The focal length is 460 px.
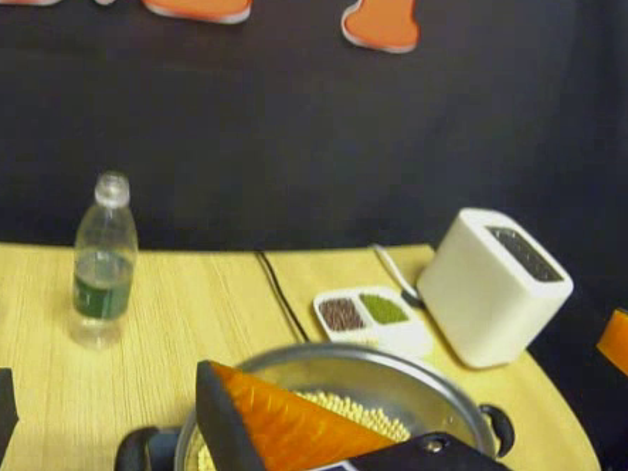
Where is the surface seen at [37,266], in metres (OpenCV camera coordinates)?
(-0.336, 0.054, 0.489)

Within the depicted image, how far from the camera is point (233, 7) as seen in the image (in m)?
0.491

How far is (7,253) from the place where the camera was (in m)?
0.485

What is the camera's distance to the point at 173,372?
44.3 centimetres

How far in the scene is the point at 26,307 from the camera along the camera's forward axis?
427 mm

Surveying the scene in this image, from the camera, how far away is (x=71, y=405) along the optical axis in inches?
13.99

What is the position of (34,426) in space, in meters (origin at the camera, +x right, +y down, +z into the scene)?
(-0.217, 0.206, 0.317)

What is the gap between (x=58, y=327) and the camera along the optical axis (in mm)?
427

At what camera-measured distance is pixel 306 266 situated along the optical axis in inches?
27.38

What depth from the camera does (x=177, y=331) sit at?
496 millimetres

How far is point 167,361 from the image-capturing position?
0.453m

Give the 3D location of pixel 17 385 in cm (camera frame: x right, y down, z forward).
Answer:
(-25.4, 17.6, 34.3)
